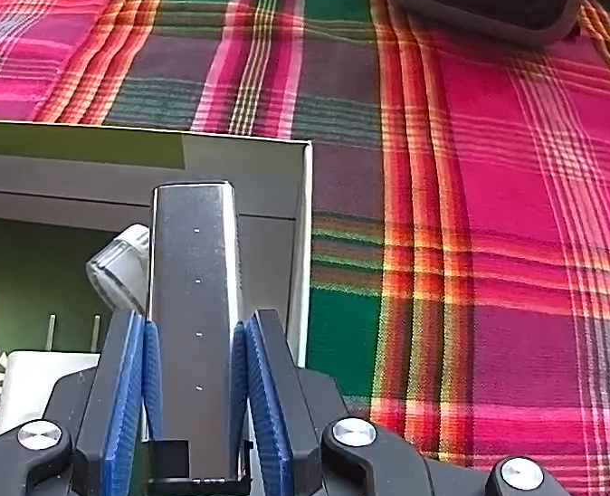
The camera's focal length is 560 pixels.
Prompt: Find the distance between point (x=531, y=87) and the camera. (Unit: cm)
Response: Point (x=531, y=87) sits about 25.2 centimetres away.

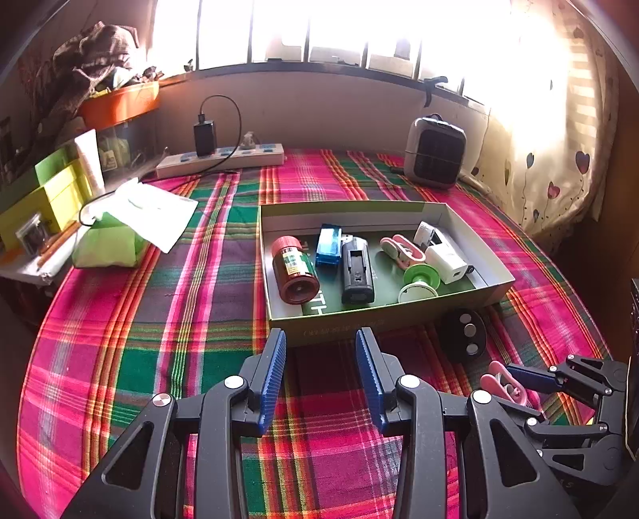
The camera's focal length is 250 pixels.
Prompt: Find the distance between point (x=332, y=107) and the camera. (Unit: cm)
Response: Point (x=332, y=107) sits about 50.2 centimetres away.

